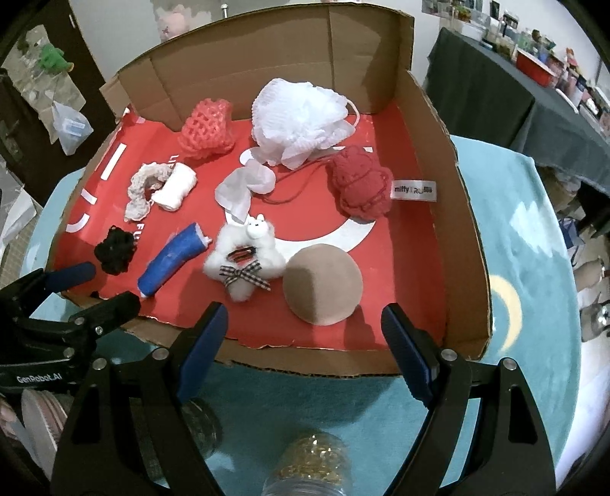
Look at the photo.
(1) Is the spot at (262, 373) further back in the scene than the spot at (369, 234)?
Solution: nope
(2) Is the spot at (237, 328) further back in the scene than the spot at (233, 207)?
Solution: nope
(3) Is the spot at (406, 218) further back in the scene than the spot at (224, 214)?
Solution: nope
